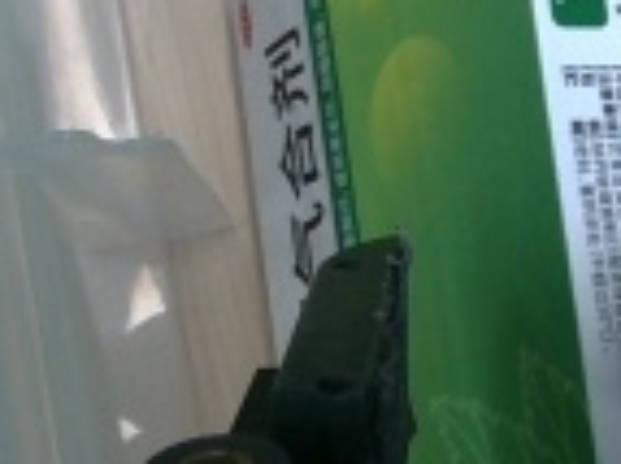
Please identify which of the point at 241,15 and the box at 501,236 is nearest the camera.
box at 501,236

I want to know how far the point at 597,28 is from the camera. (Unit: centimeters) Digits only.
12.3

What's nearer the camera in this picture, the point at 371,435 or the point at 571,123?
point at 371,435

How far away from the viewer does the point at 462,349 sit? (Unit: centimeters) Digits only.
13.0

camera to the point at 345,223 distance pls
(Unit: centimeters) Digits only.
17.2

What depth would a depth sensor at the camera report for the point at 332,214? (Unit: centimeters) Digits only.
17.6

